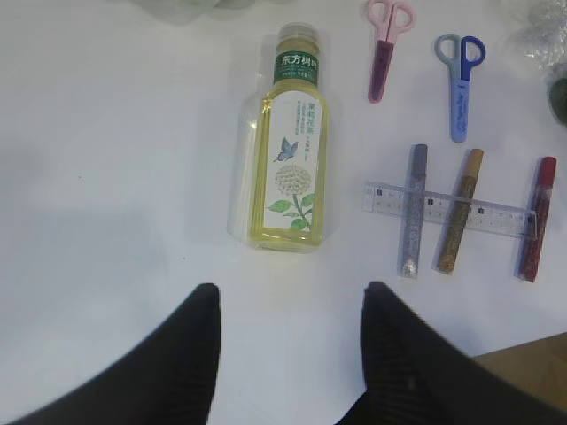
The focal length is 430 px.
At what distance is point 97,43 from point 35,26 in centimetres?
5.7

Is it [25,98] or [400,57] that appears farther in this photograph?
[400,57]

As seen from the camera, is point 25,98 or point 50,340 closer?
point 50,340

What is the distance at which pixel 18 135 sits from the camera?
381 millimetres

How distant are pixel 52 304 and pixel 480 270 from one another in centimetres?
37.5

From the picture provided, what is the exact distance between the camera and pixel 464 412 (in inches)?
2.52

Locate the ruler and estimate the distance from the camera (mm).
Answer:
(452, 208), 414 mm

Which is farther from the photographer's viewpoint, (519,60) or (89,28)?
(519,60)

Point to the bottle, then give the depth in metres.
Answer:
[288,150], 0.349 metres

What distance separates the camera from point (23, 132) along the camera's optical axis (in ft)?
1.25

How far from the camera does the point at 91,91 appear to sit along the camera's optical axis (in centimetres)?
40.0

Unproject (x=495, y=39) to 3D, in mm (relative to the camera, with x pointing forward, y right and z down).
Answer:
(482, 232, -174)

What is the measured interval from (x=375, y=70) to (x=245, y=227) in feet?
0.69

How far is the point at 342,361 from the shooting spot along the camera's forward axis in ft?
1.23

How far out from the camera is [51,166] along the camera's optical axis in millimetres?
379

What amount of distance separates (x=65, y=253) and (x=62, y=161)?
0.08 m

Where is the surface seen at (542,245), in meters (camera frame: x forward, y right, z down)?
(0.426, 0.251, 0.046)

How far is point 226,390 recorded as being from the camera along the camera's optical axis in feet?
1.16

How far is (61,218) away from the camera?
36.9 cm
